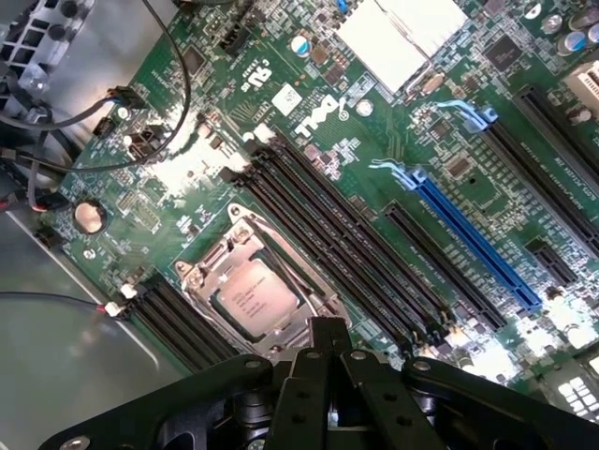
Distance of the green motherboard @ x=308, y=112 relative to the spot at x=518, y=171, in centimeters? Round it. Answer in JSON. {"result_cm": 11}
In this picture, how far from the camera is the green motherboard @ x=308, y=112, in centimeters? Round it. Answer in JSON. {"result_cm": 20}
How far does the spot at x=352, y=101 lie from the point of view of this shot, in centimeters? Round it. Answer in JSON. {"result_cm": 19}
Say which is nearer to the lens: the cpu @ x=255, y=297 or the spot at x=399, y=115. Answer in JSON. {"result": "spot at x=399, y=115"}
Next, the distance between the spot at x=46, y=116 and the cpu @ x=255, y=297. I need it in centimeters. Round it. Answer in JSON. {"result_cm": 19}
